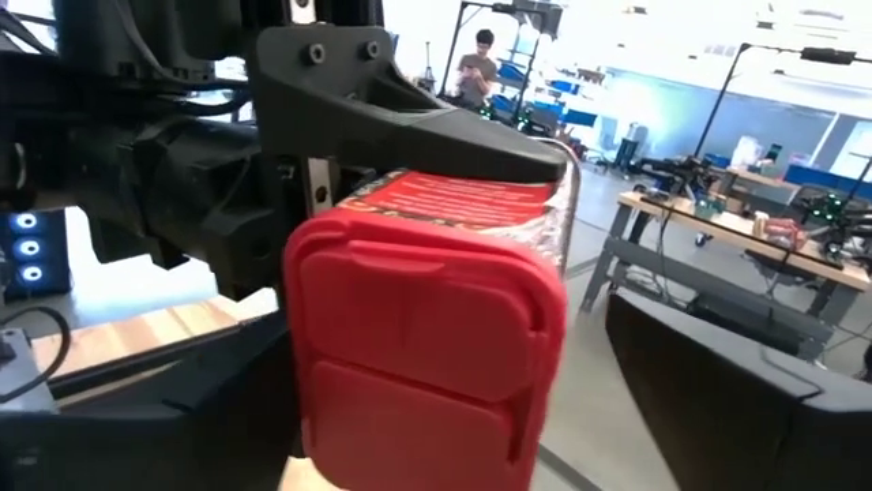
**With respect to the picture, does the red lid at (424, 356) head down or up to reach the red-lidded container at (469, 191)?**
Up.

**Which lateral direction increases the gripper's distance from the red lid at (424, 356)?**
Right.

